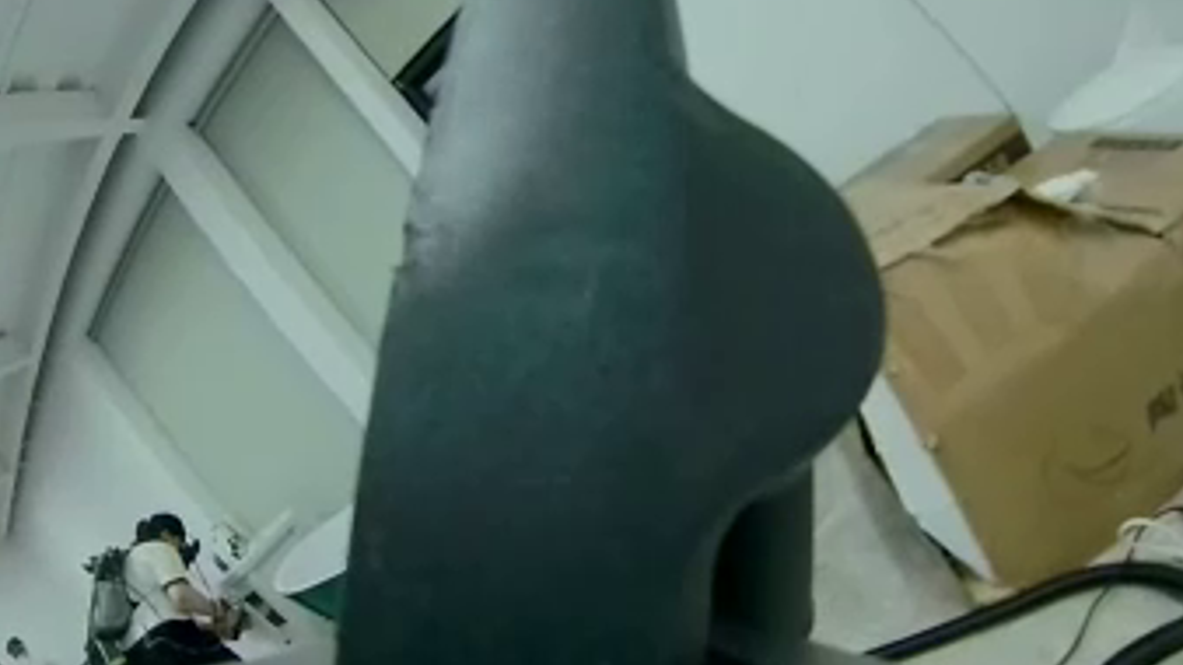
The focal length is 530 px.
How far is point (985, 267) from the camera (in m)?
0.577
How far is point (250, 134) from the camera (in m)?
2.086
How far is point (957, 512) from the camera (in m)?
0.674
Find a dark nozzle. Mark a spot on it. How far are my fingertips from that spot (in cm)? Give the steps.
Where the fingertips would meet: at (542, 590), depth ≈ 10.7 cm
Dark nozzle: at (565, 386), depth ≈ 5.8 cm
Forward = object depth − fingertip depth = 5.8 − 10.7 = -4.9 cm
Right of the fingertips ≈ 0.6 cm
Down from the fingertips ≈ -4.8 cm
Total distance = √(forward² + right² + down²) = √((-4.9)² + 0.6² + (-4.8)²) = 6.9 cm
